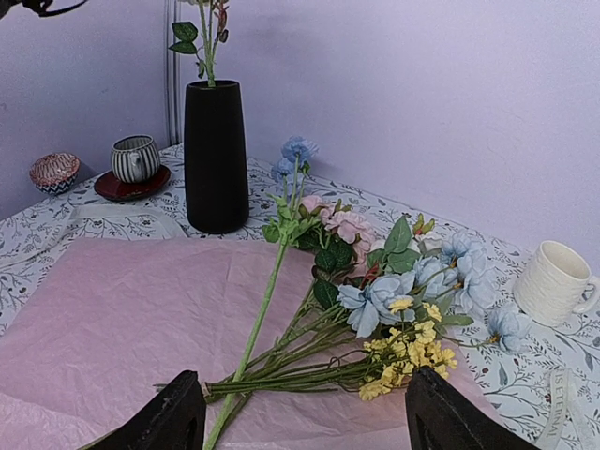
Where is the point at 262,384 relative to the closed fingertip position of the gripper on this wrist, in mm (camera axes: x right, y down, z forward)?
(-35, 86, 154)

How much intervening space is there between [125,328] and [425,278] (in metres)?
0.33

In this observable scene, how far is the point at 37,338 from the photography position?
25.5 centimetres

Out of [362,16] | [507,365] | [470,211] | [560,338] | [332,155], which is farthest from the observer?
[332,155]

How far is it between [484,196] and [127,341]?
1.906ft

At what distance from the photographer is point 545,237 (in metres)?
0.47

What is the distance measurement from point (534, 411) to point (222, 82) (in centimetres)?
56.1

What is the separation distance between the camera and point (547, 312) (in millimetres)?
325

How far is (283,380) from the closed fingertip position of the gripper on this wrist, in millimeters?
179

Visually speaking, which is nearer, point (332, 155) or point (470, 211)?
point (470, 211)

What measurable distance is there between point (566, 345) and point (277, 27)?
0.74m

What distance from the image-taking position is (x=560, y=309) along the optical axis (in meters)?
0.31

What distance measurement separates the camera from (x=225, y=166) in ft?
1.36

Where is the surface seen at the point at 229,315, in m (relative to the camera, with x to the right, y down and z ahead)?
(-0.079, 0.101, 0.333)

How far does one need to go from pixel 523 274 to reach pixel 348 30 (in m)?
0.50

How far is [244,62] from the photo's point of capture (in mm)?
637

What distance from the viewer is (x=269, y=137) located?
0.69 m

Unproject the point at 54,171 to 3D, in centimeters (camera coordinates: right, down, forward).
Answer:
(-51.8, -10.9, 52.6)

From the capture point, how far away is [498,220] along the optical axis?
508 millimetres

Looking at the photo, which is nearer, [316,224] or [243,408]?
[243,408]

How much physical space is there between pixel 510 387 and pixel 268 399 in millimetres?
256

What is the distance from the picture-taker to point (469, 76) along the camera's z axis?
17.09 inches

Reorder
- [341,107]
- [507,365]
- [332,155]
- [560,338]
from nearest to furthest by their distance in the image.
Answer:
[507,365] → [560,338] → [341,107] → [332,155]

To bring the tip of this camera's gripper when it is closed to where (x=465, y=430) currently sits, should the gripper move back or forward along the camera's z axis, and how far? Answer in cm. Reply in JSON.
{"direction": "back", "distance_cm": 3.7}

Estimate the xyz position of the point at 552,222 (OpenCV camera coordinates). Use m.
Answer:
(0.450, 0.000, 0.449)

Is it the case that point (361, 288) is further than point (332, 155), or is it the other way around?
point (332, 155)

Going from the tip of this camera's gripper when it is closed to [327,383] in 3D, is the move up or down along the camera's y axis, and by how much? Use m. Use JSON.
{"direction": "down", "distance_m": 0.095}
